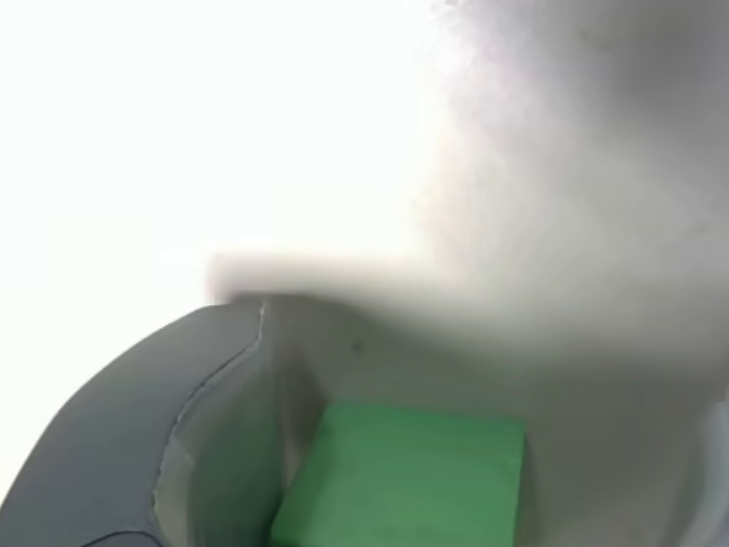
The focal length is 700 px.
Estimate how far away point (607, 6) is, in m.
0.093
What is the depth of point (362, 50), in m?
0.107
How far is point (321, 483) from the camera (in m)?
0.129
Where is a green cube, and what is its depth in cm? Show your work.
Position in the image: (403, 496)
Edge pixels: (288, 491), (517, 514)
Size in the image = √((517 - 288)² + (514 - 491)²) = 230 px
Physical size ≈ 4.0 cm
Distance from the camera = focal length · physical size / size in the image = 700 · 4.0 / 230 = 12.2 cm
